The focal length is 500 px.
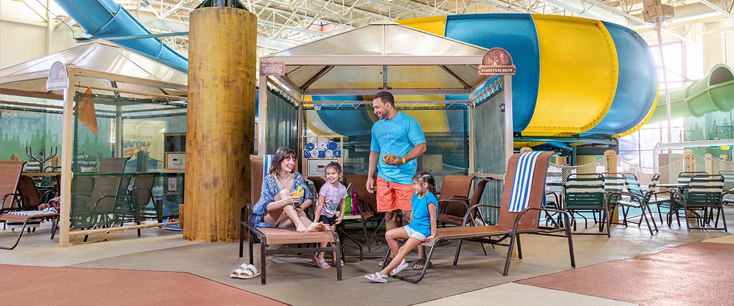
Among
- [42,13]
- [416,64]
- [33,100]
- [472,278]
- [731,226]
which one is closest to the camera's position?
[472,278]

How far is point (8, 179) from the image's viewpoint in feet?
19.4

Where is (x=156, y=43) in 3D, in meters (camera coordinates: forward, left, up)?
(10.94, 4.59, 2.38)

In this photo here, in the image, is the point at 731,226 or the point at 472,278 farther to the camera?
the point at 731,226

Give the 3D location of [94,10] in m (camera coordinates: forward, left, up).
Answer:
(8.30, 4.51, 2.35)

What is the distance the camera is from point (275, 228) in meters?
3.92

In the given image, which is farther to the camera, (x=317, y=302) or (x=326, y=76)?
(x=326, y=76)

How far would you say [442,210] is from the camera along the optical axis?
18.7 ft

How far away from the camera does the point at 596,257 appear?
473 cm

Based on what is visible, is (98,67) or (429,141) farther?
(429,141)

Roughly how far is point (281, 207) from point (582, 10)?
547 inches

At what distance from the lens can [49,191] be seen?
7168 mm

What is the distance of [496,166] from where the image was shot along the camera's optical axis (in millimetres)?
5477

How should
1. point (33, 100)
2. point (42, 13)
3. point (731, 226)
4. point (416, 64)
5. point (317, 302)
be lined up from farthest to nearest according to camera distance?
point (42, 13) → point (33, 100) → point (731, 226) → point (416, 64) → point (317, 302)

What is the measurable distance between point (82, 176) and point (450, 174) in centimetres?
478

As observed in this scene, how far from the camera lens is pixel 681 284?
138 inches

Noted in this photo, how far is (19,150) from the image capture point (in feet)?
35.9

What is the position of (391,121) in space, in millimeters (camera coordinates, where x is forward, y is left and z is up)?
(4293, -212, 269)

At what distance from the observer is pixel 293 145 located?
7.04 m

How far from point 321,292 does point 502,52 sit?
2873mm

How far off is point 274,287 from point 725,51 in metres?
22.9

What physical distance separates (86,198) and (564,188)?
6.15 metres

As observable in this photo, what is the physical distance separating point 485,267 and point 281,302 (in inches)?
75.2
